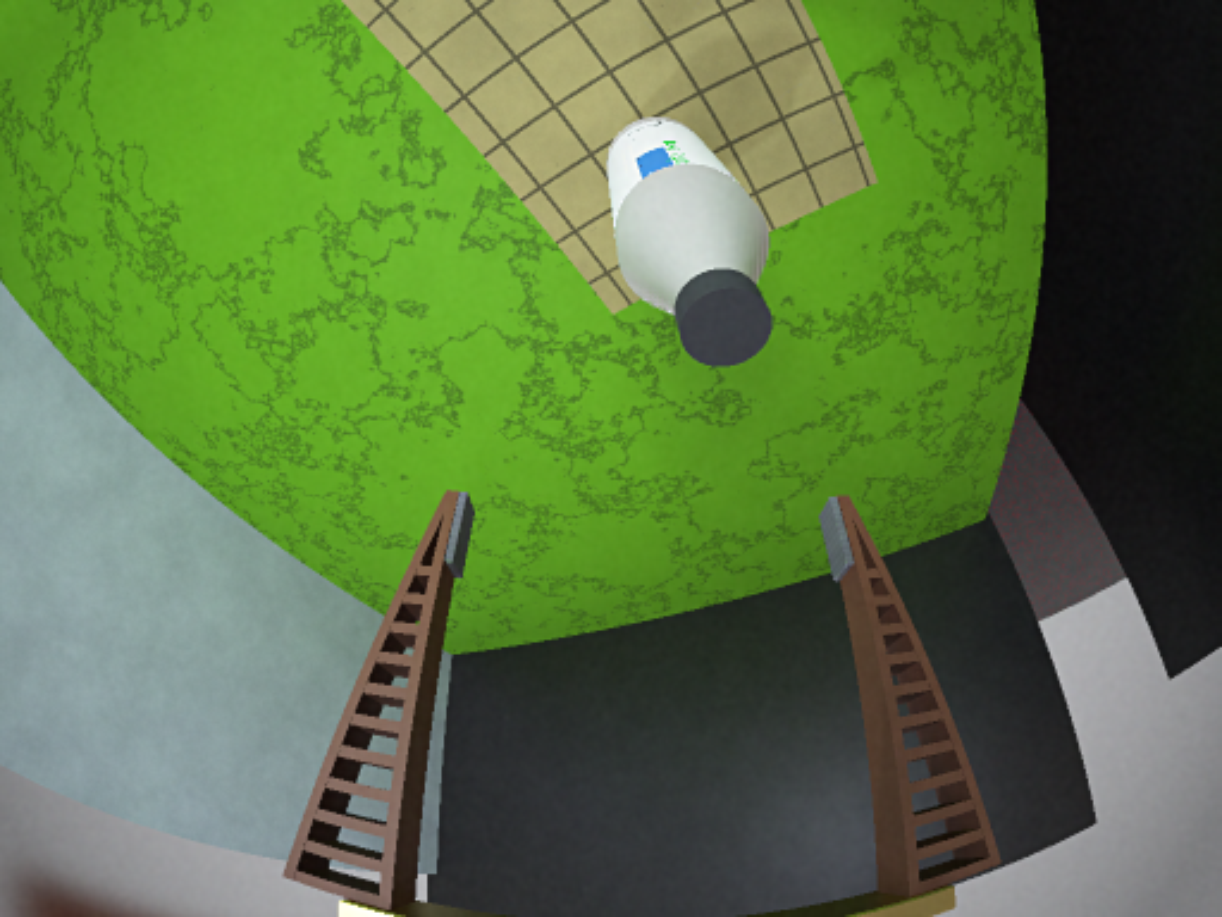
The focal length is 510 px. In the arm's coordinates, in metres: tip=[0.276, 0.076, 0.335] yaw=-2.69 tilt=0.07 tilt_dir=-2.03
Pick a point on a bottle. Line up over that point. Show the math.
Bottle: at (690, 239)
Going straight down, the gripper lands at: (613, 197)
Gap right in the picture ~ 0.018 m
Gap up in the picture ~ 0.040 m, after correcting for the viewing angle (in raw pixels, the point is below the landing spot)
Picture right, in the arm's axes = (cos(yaw), sin(yaw)) = (cos(-2.69), sin(-2.69)) = (-0.900, -0.436)
Picture up, in the arm's axes = (-sin(yaw), cos(yaw)) = (0.436, -0.900)
Move = gap right * picture right + gap up * picture up = 0.018 * (-0.900, -0.436) + 0.040 * (0.436, -0.900) = (0.001, -0.044) m
New position = tip + move = (0.276, 0.076) + (0.001, -0.044) = (0.277, 0.032) m
Distance to move = sqrt(0.001**2 + (-0.044)**2) = 0.044 m
Lined up to begin with (within 0.02 m)? 0.044 >= 0.02, so no
